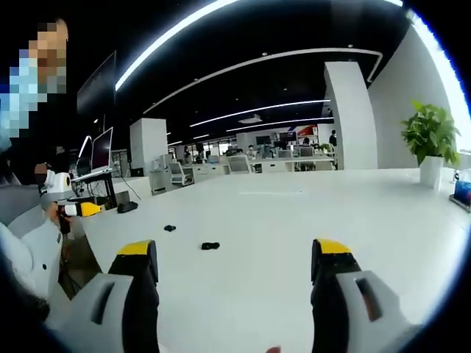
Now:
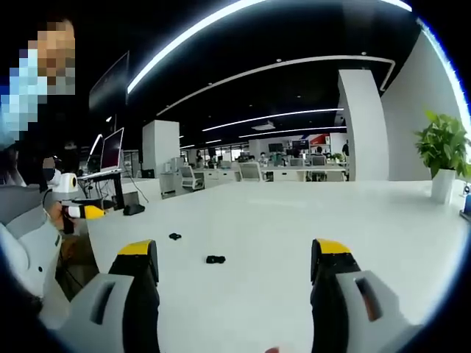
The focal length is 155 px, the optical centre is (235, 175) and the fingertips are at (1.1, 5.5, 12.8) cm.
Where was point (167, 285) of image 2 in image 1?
[164, 278]
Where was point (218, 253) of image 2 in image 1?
[213, 240]
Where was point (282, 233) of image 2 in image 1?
[275, 222]
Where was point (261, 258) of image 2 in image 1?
[255, 245]
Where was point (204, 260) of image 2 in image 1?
[199, 248]
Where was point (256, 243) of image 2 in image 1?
[249, 231]
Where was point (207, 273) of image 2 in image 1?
[203, 265]
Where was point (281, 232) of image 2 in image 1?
[274, 220]
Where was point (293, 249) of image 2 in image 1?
[287, 237]
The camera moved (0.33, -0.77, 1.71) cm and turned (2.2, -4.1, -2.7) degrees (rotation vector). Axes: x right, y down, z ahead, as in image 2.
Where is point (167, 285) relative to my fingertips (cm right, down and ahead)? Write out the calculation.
Same point in image 1: (164, 278)
Lens distortion: too large to triangulate
Depth: about 17.4 cm
Right of the camera: about -10.2 cm
Down from the camera: about 16.6 cm
Offset = (right, down, depth) - fingertips = (-10.2, 16.6, 17.4) - (1.1, 5.5, 12.8) = (-11.3, 11.1, 4.6) cm
Between the fingers? no
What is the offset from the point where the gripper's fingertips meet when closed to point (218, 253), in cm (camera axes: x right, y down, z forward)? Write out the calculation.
Same point in image 1: (213, 240)
Lens distortion: small
Corrected for the turn = (213, 240) rotated by (-2.2, 4.1, 2.7) degrees = (221, 246)
Shift in y = 246 - 253 = -7 px, too small to triangulate
Depth: about 27.8 cm
Right of the camera: about -3.2 cm
Down from the camera: about 15.3 cm
Offset = (right, down, depth) - fingertips = (-3.2, 15.3, 27.8) - (1.1, 5.5, 12.8) = (-4.3, 9.8, 15.0) cm
Between the fingers? no
